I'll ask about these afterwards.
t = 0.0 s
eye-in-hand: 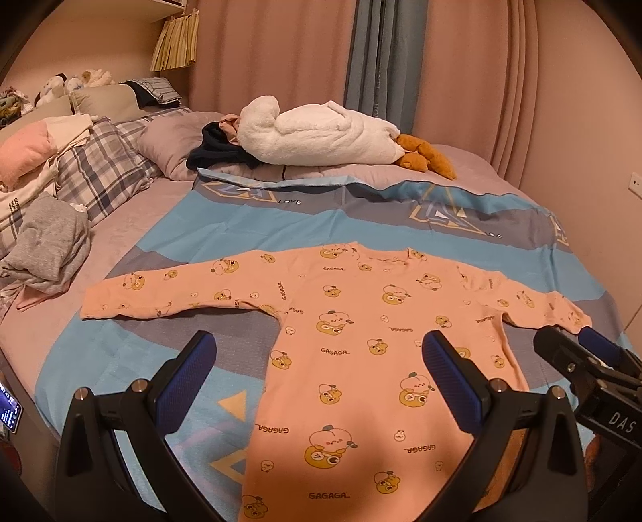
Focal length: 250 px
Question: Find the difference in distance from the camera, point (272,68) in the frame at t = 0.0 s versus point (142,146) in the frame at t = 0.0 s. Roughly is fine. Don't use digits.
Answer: Four hundred thirty millimetres

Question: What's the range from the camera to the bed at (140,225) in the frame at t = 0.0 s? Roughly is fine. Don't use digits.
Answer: Four hundred ninety-three millimetres

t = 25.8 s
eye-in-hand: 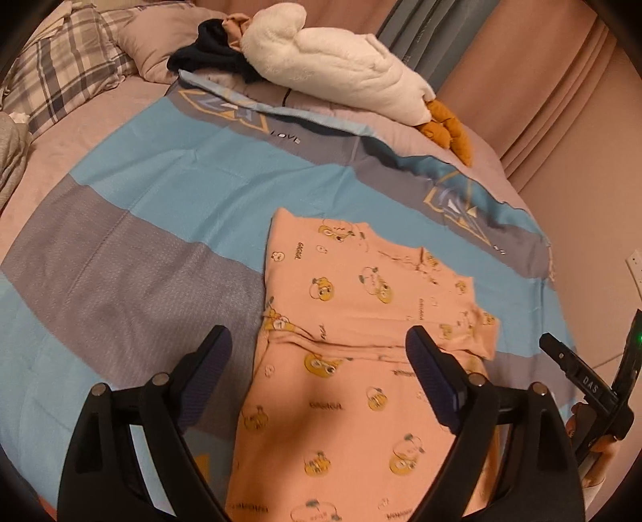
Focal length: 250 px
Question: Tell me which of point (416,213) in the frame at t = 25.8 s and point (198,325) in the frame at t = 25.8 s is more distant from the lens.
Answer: Point (416,213) in the frame at t = 25.8 s

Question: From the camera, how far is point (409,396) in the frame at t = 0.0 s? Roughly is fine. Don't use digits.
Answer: Two hundred thirty millimetres

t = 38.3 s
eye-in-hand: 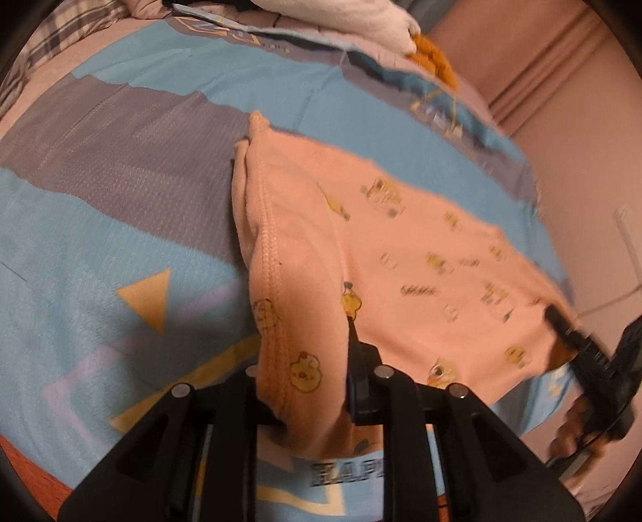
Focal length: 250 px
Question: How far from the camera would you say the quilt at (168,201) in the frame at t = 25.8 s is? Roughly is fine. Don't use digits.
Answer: Two hundred forty-seven millimetres

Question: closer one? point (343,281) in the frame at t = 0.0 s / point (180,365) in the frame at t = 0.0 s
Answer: Point (180,365) in the frame at t = 0.0 s

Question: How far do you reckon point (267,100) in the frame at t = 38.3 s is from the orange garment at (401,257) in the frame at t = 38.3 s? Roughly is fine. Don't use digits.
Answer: Two hundred twenty-seven millimetres

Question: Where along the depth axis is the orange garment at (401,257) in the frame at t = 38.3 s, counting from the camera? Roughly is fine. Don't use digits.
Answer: One hundred ninety-three millimetres

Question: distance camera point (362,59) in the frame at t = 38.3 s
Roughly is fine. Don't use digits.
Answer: Four hundred five millimetres

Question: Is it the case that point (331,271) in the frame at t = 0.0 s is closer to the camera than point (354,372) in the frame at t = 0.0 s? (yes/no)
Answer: No

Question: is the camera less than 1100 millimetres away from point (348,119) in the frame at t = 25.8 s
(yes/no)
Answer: Yes

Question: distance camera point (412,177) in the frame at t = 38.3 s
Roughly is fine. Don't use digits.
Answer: Two hundred eighty-two millimetres

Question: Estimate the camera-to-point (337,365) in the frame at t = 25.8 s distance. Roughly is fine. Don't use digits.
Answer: Two hundred nineteen millimetres

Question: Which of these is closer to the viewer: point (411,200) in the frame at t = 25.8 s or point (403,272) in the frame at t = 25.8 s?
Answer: Point (403,272) in the frame at t = 25.8 s

